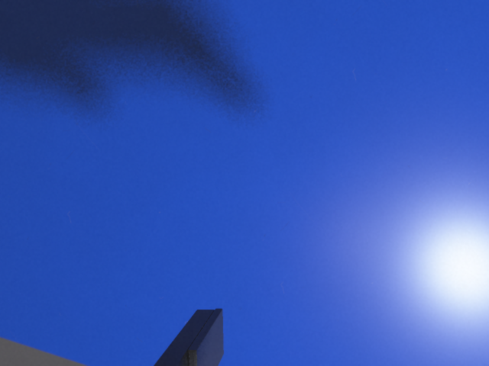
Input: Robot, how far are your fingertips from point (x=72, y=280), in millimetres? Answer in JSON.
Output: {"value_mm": 346}
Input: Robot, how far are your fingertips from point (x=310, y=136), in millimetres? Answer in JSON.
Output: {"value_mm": 278}
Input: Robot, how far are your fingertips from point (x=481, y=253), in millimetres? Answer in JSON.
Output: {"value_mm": 294}
